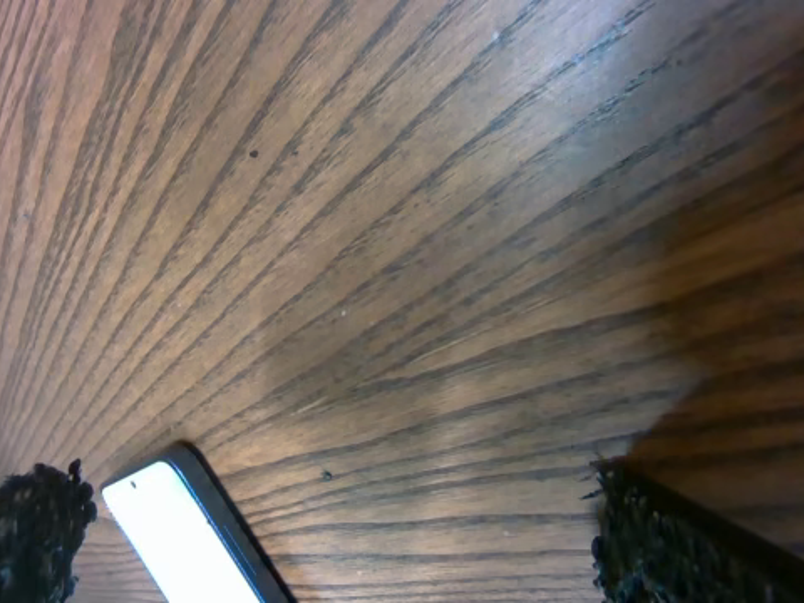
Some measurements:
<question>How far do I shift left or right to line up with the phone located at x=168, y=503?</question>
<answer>Just about 61 mm to the left.</answer>
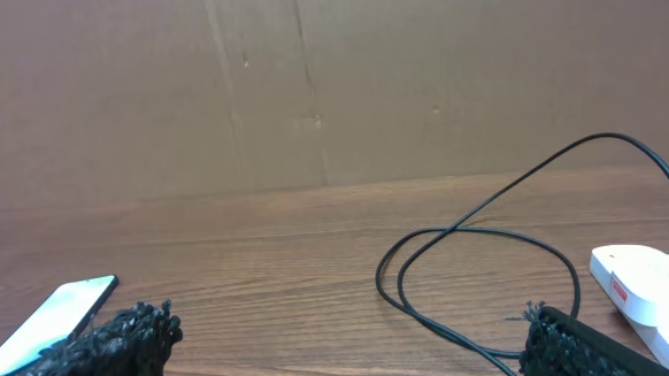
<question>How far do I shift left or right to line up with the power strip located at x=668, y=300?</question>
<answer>Just about 219 mm to the right.</answer>
